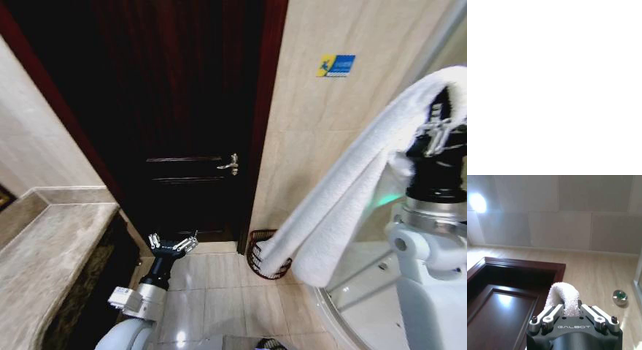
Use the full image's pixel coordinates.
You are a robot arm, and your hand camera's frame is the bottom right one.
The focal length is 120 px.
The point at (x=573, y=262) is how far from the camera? roughly 3.5 ft
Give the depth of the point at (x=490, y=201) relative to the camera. roughly 4.0 ft
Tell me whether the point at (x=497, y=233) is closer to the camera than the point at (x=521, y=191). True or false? false
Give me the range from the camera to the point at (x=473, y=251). roughly 4.6 ft
